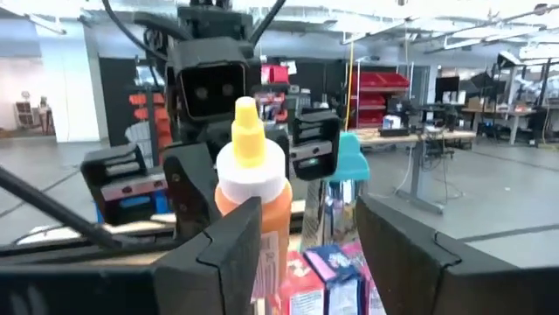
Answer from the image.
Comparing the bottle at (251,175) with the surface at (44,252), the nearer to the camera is the bottle at (251,175).
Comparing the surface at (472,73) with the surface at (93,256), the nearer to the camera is the surface at (93,256).
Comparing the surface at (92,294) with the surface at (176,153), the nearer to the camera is the surface at (92,294).
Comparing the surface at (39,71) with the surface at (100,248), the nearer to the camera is the surface at (100,248).
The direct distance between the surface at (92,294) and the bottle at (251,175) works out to 8.0 cm.
